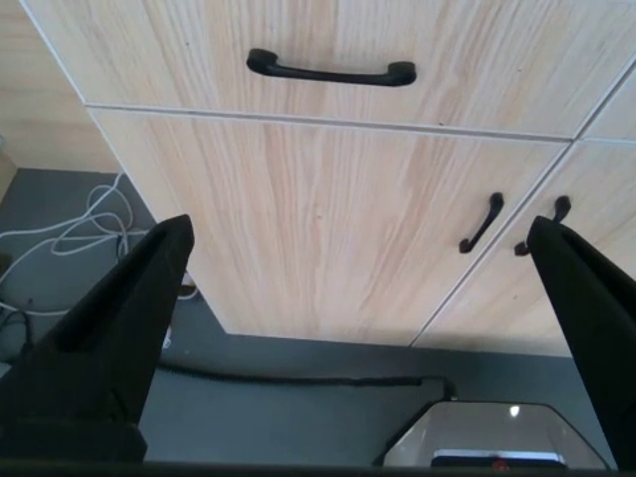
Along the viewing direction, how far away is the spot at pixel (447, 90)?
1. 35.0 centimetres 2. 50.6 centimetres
1.
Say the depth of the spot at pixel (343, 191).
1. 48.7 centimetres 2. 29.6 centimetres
1.
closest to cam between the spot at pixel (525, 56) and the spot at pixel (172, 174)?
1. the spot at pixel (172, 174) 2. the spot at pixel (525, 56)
2.
